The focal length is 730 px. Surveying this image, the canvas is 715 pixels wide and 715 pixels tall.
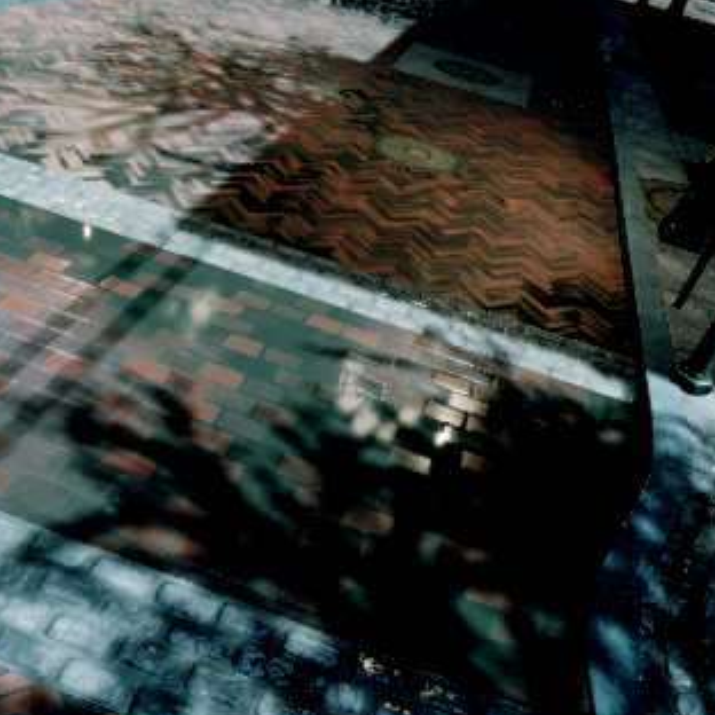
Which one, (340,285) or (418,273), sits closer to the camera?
(340,285)

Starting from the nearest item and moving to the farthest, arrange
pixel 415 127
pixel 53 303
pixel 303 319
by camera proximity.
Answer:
pixel 53 303, pixel 303 319, pixel 415 127

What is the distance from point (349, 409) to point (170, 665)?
1860 millimetres

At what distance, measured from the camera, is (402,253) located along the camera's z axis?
6.05 meters

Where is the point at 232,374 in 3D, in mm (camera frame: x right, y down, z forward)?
(-732, 103, 4251)

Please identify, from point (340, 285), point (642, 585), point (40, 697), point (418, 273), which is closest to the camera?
point (40, 697)

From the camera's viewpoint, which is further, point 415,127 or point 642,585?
point 415,127

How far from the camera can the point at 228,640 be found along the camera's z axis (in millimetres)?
2875

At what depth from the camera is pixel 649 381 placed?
497 cm

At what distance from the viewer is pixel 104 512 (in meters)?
3.24

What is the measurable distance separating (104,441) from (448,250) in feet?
11.8

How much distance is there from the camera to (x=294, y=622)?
301 cm

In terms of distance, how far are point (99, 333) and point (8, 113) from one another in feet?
11.3

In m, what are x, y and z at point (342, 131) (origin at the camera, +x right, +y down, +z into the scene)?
(-0.17, -2.47, 8.14)

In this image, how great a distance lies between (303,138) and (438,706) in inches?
241

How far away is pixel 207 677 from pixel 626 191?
23.4 ft

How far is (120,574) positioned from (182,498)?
19.6 inches

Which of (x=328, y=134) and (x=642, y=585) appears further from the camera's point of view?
(x=328, y=134)

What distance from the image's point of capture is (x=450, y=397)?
14.9 ft

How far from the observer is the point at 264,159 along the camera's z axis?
276 inches

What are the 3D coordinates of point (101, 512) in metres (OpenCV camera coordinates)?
(-1.15, 0.70, 3.24)

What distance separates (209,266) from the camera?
17.0 feet

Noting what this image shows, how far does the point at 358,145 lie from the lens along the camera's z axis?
790 cm
